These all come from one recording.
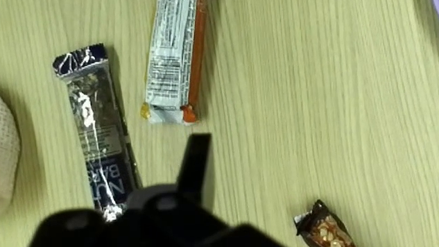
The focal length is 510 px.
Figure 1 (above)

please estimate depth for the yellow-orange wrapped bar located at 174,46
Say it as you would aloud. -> thirty-nine centimetres
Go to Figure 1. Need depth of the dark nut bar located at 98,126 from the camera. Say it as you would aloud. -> forty-two centimetres
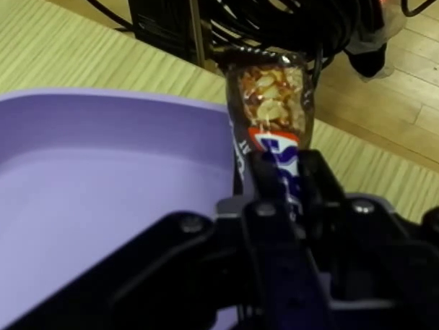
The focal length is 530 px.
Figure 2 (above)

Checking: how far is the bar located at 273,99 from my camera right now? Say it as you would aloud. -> eighteen centimetres
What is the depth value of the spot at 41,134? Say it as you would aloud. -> twenty-four centimetres
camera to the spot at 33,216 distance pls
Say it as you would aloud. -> twenty-two centimetres
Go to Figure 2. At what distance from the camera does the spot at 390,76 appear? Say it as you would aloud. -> one hundred fifteen centimetres
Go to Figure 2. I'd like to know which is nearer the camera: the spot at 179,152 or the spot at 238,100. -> the spot at 238,100
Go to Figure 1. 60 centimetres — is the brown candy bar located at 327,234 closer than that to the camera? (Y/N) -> Y
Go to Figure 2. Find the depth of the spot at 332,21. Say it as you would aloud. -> thirty-six centimetres
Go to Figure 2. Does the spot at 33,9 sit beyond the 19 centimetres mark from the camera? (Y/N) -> Y
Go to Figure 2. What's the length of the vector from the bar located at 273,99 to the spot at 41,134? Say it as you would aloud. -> twelve centimetres
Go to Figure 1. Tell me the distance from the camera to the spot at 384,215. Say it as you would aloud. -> thirty-nine centimetres
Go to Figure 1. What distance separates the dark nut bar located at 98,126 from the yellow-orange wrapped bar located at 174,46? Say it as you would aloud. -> nine centimetres
